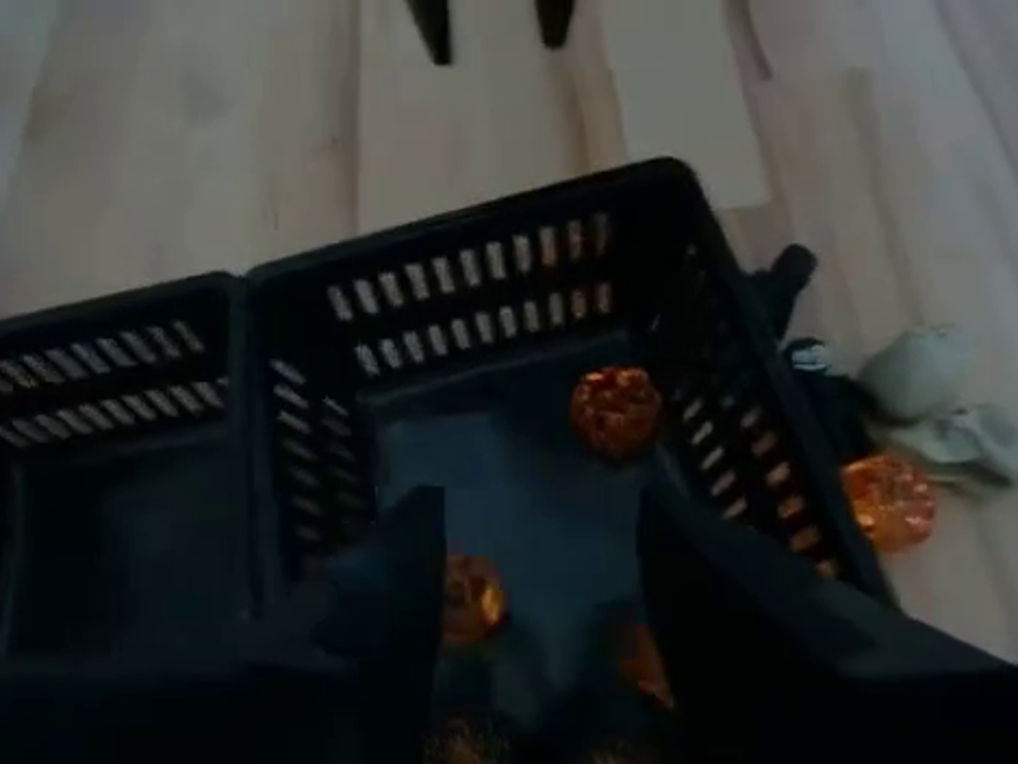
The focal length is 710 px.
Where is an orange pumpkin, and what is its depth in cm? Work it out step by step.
Location: (465, 597)
Edges: (474, 556), (474, 641)
Apparent size = 641 - 556 = 85 px
Physical size: about 2.1 cm
Distance = focal length * physical size / apparent size = 710 * 2.1 / 85 = 17.5 cm
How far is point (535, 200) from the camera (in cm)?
17.0
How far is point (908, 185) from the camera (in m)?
0.220
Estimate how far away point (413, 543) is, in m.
0.083
